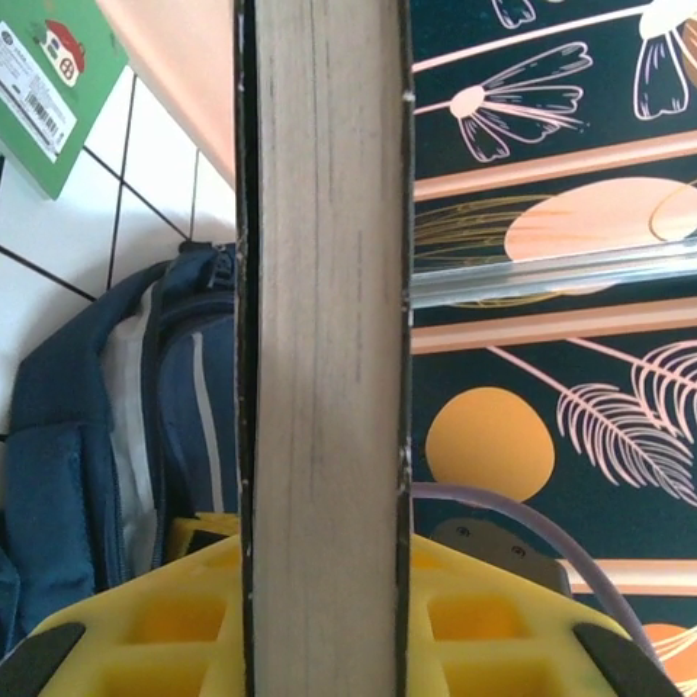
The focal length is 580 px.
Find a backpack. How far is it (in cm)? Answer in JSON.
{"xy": [121, 439], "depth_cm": 29.7}
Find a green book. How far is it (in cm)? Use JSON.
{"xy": [37, 66], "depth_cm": 32.8}
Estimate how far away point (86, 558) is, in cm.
27.1
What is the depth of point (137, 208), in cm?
43.6
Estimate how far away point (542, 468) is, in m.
0.811
